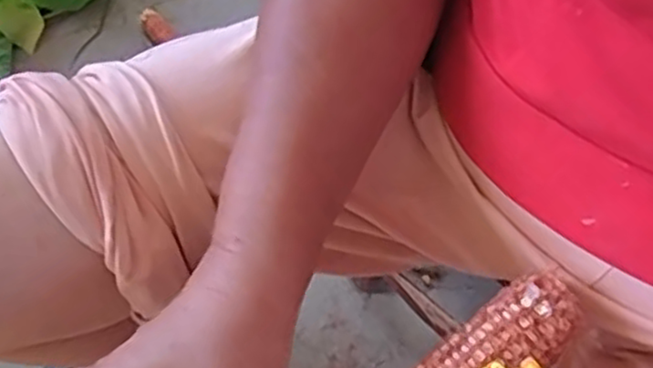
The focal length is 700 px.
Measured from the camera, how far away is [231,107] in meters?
0.34

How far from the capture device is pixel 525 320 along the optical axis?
11.80 inches

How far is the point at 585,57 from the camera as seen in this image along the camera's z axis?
28.7 cm

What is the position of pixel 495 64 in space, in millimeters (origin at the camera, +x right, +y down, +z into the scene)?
(78, -56, 322)

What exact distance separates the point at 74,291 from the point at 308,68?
0.15 m

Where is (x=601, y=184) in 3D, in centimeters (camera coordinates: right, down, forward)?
(11.7, 0.0, 30.1)

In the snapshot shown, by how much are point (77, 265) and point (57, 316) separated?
1.16 inches

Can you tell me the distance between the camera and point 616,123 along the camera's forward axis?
28.8 centimetres

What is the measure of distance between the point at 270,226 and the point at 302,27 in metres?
0.09

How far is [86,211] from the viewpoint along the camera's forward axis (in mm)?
299

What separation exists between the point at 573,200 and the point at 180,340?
6.93 inches

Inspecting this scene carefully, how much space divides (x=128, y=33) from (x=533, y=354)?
0.83 m

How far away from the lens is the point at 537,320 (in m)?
0.30

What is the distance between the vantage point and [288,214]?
0.29 meters

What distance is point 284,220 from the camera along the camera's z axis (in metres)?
0.29

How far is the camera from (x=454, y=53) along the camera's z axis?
34.9cm

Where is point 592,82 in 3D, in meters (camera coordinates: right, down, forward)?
(0.110, -0.042, 0.289)

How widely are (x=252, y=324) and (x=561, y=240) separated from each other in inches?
5.81
